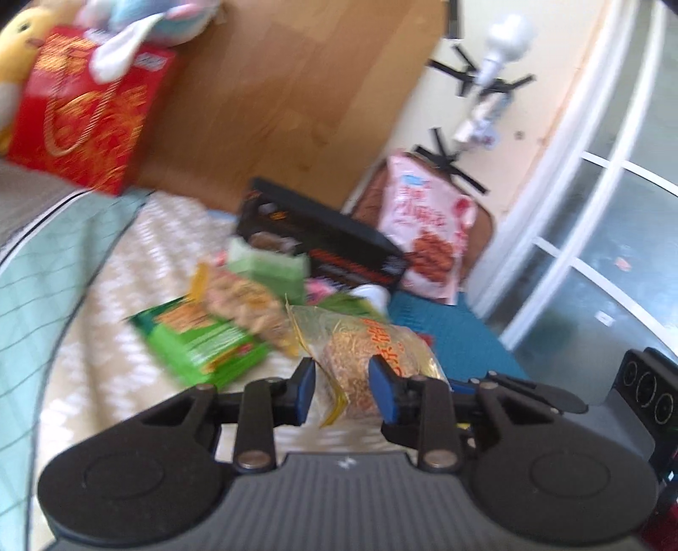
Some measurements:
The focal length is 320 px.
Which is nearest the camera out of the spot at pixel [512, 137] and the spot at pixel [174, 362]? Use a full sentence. Of the spot at pixel [512, 137] and the spot at pixel [174, 362], the shallower in depth is the spot at pixel [174, 362].
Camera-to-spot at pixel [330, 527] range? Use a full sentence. Seen from the camera, the spot at pixel [330, 527] lies at a depth of 1.5 inches.
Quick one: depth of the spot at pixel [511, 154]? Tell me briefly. The depth of the spot at pixel [511, 154] is 24.4 inches.
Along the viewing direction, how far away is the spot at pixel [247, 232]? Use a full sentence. The distance between the lens and the spot at pixel [247, 232] is 11.6 inches.
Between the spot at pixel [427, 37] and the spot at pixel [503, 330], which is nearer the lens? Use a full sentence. Of the spot at pixel [503, 330] and the spot at pixel [427, 37], nearest the camera position is the spot at pixel [427, 37].
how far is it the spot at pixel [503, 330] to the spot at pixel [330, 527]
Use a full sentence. The spot at pixel [503, 330] and the spot at pixel [330, 527] are 30.1 inches apart.
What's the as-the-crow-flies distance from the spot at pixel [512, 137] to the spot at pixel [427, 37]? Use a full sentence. The vector from the spot at pixel [512, 137] to the spot at pixel [427, 37] has a length of 12.5 inches.
